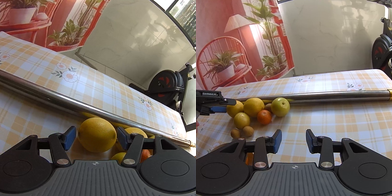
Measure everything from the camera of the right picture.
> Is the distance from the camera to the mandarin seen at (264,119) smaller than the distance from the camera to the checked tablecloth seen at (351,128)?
no
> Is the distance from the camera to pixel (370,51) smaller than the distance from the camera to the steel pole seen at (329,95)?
no
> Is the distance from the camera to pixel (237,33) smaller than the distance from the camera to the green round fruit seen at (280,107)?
no
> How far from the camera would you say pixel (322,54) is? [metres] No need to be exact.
about 1.24m
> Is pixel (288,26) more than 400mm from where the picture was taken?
yes
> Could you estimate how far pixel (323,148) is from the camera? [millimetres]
about 75mm
